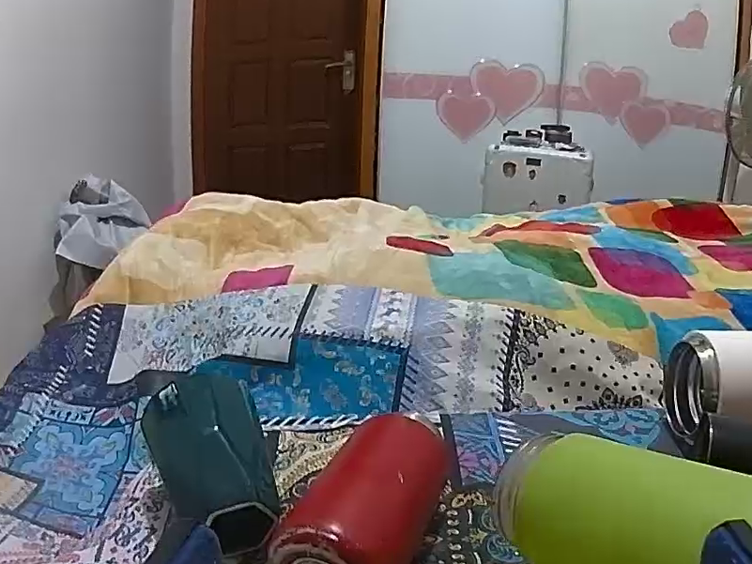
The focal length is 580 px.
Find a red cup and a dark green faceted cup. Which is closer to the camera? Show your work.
Red cup: pixel (359, 525), depth ≈ 23.4 cm
Dark green faceted cup: pixel (212, 464), depth ≈ 27.0 cm
Compare the depths: 23.4 < 27.0
Closer: red cup
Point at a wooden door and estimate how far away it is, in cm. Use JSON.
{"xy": [283, 36], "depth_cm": 232.5}
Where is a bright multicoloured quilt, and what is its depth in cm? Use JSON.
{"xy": [648, 266], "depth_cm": 89.1}
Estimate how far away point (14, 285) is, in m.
1.250
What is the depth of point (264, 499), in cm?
27.3
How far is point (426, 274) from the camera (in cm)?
68.6
